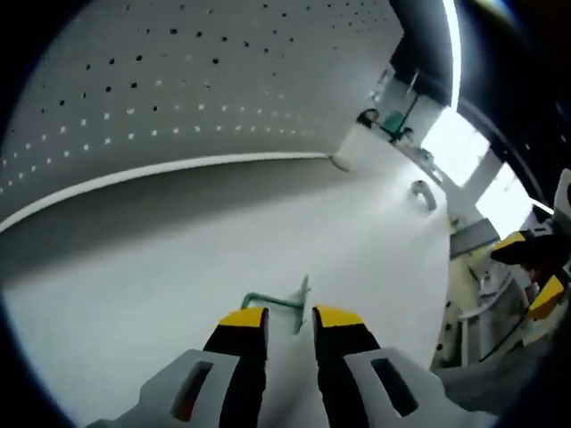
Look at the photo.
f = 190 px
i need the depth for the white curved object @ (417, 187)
0.555 m
